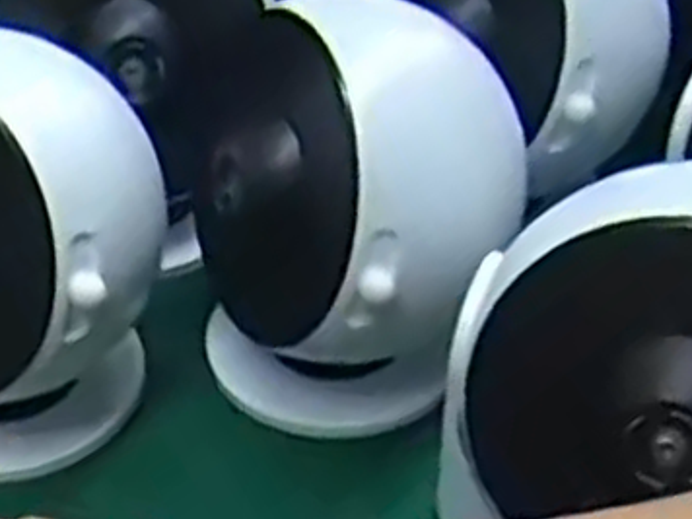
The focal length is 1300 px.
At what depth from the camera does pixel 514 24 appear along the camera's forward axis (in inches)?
16.59

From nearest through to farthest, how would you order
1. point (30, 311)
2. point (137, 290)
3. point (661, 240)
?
point (661, 240)
point (30, 311)
point (137, 290)

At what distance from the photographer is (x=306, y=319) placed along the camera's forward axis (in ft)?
1.193

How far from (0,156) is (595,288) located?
0.156 meters

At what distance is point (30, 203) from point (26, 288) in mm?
24

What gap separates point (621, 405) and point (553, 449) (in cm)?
2.1

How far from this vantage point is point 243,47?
1.452 ft

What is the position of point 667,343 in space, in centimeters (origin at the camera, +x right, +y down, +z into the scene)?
(7.1, 1.9, 29.2)

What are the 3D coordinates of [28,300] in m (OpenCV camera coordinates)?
(-0.085, 0.011, 0.344)

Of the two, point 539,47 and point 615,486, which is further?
point 539,47

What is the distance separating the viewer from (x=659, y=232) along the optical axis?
28.9 cm

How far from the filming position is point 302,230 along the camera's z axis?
1.182 ft

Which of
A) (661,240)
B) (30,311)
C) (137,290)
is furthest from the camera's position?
(137,290)

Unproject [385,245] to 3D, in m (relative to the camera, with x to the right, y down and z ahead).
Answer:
(0.010, -0.004, 0.344)

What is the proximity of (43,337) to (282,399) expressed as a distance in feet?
0.296

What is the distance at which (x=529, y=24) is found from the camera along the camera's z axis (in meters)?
0.416

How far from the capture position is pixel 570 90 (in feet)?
1.352

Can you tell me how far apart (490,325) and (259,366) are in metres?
0.128

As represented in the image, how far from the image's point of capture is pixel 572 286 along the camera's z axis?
0.974 ft

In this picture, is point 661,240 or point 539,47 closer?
point 661,240

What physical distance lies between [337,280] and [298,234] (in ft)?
0.062

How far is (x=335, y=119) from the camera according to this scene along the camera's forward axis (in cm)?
34.6
